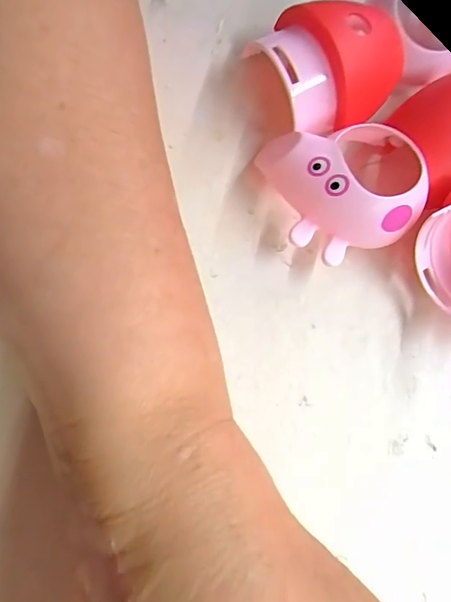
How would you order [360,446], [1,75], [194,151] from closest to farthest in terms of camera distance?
[1,75] < [360,446] < [194,151]

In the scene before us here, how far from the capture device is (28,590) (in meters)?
0.137

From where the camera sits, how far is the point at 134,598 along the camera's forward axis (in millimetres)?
82

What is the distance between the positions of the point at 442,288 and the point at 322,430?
6.9cm

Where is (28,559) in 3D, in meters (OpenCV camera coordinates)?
(-0.061, 0.079, 0.140)

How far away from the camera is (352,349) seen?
0.168 metres

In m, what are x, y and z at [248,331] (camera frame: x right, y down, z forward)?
(0.008, 0.011, 0.165)

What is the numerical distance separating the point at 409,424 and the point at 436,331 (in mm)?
36

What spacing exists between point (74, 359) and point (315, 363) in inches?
3.74

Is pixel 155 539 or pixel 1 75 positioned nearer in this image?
pixel 155 539

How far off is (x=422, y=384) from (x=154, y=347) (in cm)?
11.3

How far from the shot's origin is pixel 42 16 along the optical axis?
0.111 m

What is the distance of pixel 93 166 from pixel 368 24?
121mm

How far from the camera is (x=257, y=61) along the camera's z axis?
0.584 ft

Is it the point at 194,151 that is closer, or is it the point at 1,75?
the point at 1,75

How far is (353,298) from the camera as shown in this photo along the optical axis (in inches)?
6.82

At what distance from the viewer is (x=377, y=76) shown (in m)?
0.176

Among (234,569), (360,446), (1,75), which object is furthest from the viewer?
(360,446)

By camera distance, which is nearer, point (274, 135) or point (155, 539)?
point (155, 539)

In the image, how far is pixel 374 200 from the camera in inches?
6.08

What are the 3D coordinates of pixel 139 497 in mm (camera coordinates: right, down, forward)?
(-17, 38, 89)

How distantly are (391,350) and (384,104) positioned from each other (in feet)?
0.329

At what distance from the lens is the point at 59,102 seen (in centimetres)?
10.9
